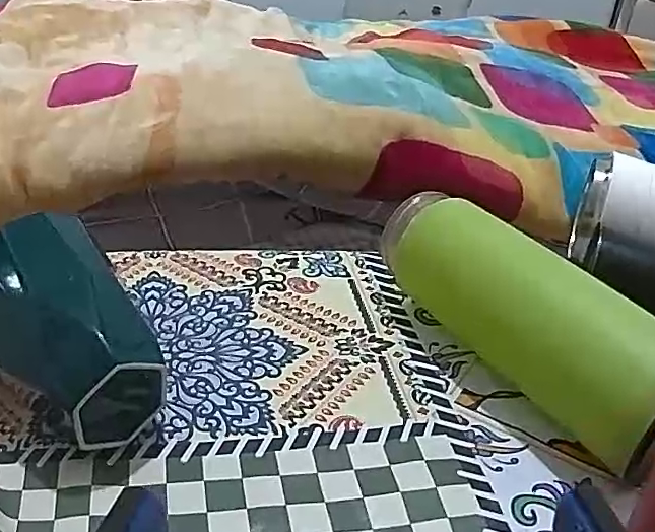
1. Give the pixel coordinates of the dark teal faceted cup. (Use "can't see it" if it's out of view.)
(62, 328)
2. how far is the colourful rolled blanket at (260, 94) from the spot at (217, 178) in real life
(Use "can't see it" if it's out of view.)
around 9.3 cm
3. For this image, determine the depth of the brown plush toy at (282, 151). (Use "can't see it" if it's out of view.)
can't see it
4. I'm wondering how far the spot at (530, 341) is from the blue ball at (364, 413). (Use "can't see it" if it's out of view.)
can't see it
